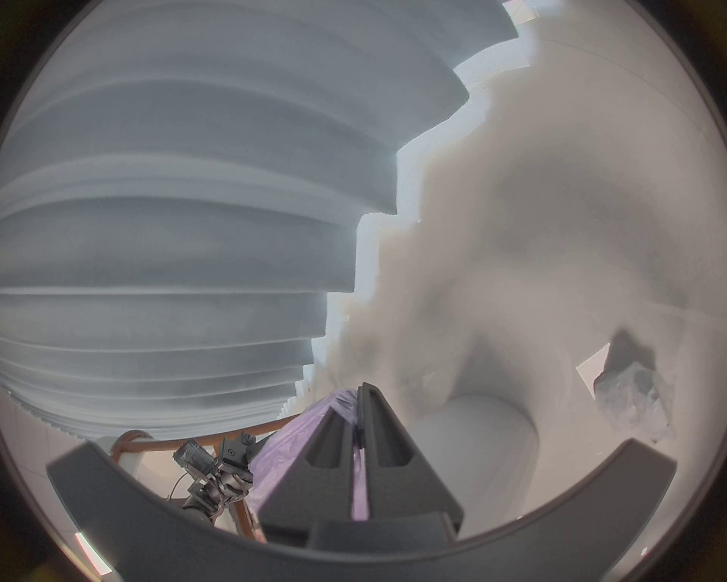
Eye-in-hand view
Pixel column 351, row 383 appears at a camera distance of 55 centimeters.
Pixel column 523, row 340 sits 20 centimeters from the camera.
Looking at pixel column 509, row 406 and pixel column 202, row 237, the one further back is pixel column 202, row 237.
